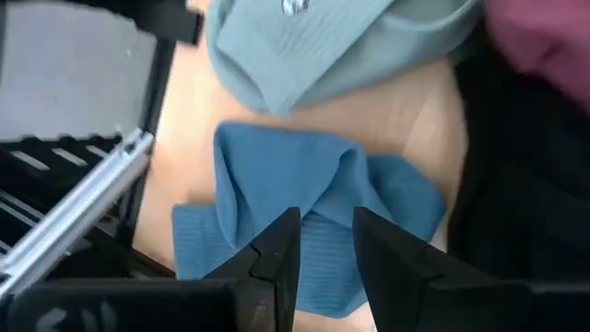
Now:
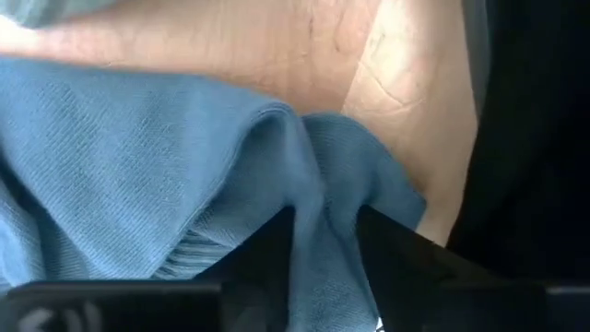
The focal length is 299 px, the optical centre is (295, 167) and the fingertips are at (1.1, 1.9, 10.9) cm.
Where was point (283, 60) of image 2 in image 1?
[372, 130]
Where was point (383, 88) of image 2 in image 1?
[423, 146]
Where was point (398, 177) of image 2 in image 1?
[430, 192]
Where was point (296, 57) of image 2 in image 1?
[378, 129]
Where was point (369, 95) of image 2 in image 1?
[415, 149]
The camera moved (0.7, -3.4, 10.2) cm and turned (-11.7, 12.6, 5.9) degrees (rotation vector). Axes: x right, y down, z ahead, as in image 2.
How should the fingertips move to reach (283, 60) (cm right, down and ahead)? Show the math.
Match in image 1: (372, 130)
Lens distortion: small, but there's too little parallax to triangulate reliably
Estimated depth ≈ 9.5 cm
Right of the camera = (x − centre x) × depth / focal length = (283 − 295) × 9.5 / 299 = -0.4 cm
Down from the camera = (y − centre y) × depth / focal length = (60 − 167) × 9.5 / 299 = -3.4 cm
From the fingertips = (right, down, depth) − fingertips = (-0.4, -3.4, 9.5) − (1.1, 1.9, 10.9) = (-1.5, -5.3, -1.4) cm
Would the fingertips close on that exact spot? no
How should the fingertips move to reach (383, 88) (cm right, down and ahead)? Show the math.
Match in image 1: (423, 146)
Lens distortion: small
Without the rotation = (423, 146) rotated by (11.7, -12.6, -5.9) degrees = (348, 77)
Disparity in x = 348 − 383 = -35 px
Pixels from centre = 348 − 295 = 53 px
Depth = (focal length × move right − pixels from centre × move ahead) / disparity = (299 × 0.7 − 53 × 10.2) / (-35) = (209.3 − 540.6) / (-35) = -331.3 / (-35) = 9.5 cm
Right of the camera = (x − centre x) × depth / focal length = (383 − 295) × 9.5 / 299 = 2.8 cm
Down from the camera = (y − centre y) × depth / focal length = (88 − 167) × 9.5 / 299 = -2.5 cm
From the fingertips = (right, down, depth) − fingertips = (2.8, -2.5, 9.5) − (1.1, 1.9, 10.9) = (1.7, -4.4, -1.4) cm
Would the fingertips close on that exact spot? no
